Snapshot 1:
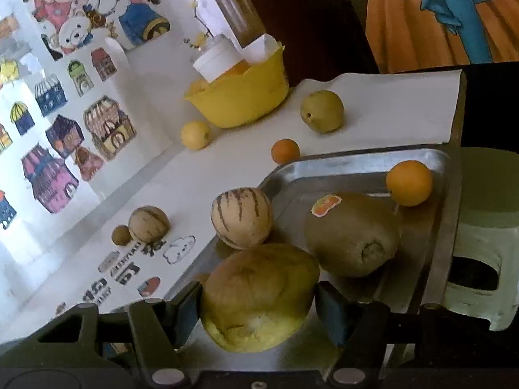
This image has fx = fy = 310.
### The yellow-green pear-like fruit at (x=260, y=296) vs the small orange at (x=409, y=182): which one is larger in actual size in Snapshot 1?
The yellow-green pear-like fruit.

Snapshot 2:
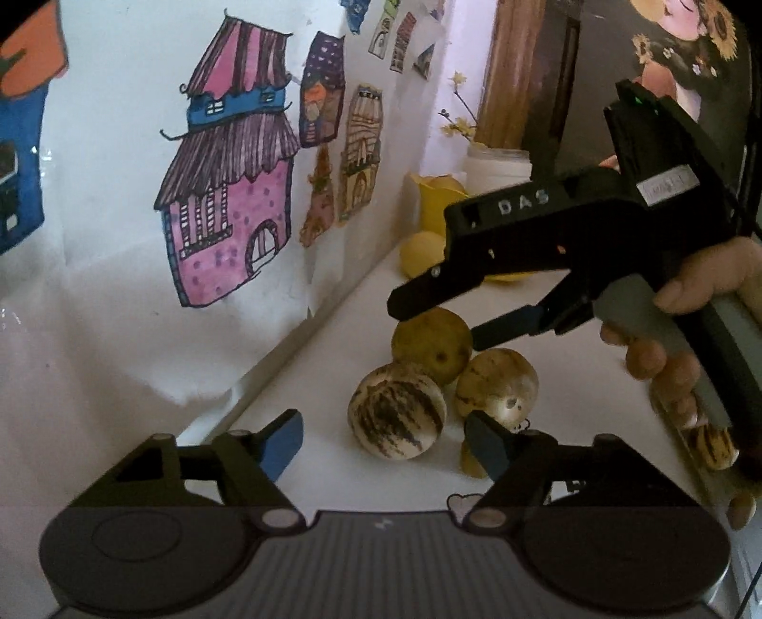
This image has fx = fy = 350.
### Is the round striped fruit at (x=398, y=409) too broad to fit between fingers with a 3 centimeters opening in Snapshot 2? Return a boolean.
True

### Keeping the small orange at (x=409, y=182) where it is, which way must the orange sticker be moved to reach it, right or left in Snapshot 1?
Right.

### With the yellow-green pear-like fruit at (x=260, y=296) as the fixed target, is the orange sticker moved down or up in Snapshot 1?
Down.

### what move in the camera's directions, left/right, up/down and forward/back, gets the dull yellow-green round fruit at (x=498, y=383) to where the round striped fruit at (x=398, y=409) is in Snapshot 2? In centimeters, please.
5.6 centimeters left, 0.5 centimeters down and 3.2 centimeters back.

